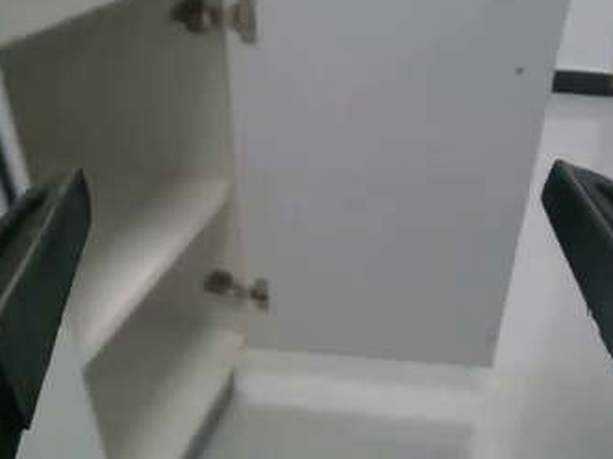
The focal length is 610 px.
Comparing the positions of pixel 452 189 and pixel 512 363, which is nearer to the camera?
pixel 452 189

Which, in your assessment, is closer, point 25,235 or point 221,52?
point 25,235

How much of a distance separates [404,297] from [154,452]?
398mm

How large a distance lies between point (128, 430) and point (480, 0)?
26.78 inches

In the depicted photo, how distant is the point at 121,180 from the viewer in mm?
833

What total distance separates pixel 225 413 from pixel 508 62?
0.657 m

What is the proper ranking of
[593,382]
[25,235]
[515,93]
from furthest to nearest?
[593,382]
[515,93]
[25,235]

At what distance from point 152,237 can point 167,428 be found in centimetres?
26.8

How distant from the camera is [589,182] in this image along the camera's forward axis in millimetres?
120

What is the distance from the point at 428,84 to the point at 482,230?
8.36 inches

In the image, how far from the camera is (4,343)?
0.084 metres

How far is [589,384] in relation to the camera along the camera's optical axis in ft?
3.432

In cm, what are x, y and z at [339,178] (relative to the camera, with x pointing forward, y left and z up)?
(79.4, -4.2, 6.7)

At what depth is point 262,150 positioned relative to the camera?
0.788m

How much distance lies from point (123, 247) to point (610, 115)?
1661mm

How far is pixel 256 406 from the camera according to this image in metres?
0.972

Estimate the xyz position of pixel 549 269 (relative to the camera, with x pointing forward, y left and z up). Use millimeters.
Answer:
(1312, -512, -83)

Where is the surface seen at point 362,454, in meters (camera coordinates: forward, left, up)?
(0.906, -0.080, -0.332)

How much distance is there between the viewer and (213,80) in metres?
0.749

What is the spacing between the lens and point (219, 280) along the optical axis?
908 mm

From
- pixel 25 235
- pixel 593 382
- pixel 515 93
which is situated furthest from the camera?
pixel 593 382

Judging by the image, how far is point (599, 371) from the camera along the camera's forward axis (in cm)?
106.7
